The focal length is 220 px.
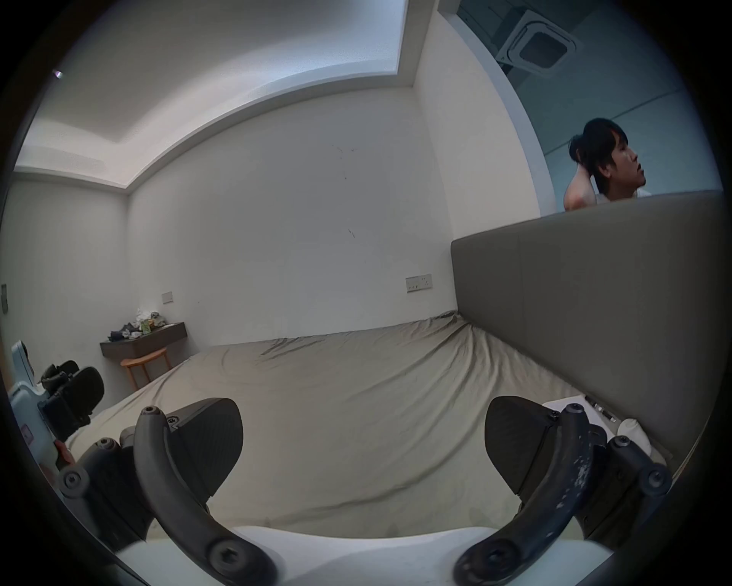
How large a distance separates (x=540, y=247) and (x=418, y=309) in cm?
97.7

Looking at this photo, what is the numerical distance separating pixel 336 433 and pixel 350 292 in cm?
100.6

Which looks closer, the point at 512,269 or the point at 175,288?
the point at 512,269

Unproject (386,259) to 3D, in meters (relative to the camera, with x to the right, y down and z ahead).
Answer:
(0.133, -0.222, 1.410)

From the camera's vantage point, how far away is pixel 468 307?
46.99 inches

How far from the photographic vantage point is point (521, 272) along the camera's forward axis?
643 mm

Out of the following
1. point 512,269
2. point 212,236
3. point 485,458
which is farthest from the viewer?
point 212,236

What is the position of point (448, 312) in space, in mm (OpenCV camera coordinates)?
(569, 132, 1434)

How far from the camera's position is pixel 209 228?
1.384 m

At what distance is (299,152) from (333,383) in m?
1.513

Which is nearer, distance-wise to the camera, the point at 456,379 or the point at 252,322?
the point at 456,379

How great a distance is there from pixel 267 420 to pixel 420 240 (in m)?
1.308

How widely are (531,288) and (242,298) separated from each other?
67.44 inches

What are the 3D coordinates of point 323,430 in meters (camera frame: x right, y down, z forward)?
(-0.122, 0.389, 0.532)

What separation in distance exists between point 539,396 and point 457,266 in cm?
95.3

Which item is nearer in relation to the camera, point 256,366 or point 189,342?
point 256,366

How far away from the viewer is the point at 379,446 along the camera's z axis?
1.473 feet

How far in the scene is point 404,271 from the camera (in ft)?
4.651

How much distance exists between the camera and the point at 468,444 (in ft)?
1.268

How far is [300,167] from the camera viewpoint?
133.0 centimetres

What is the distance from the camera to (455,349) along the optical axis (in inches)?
35.31

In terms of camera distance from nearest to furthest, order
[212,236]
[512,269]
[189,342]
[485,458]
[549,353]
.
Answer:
[485,458], [549,353], [512,269], [212,236], [189,342]

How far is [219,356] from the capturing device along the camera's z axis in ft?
4.060
